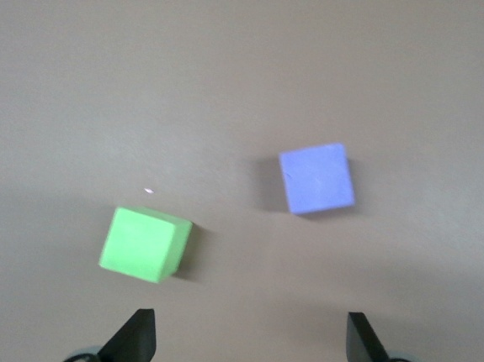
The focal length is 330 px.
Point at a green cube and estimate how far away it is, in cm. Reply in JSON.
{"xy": [146, 239], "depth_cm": 30.7}
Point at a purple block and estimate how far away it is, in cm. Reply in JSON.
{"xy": [315, 171], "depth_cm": 30.6}
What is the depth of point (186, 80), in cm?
36.8
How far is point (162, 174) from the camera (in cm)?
36.8
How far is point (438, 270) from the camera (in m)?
0.358
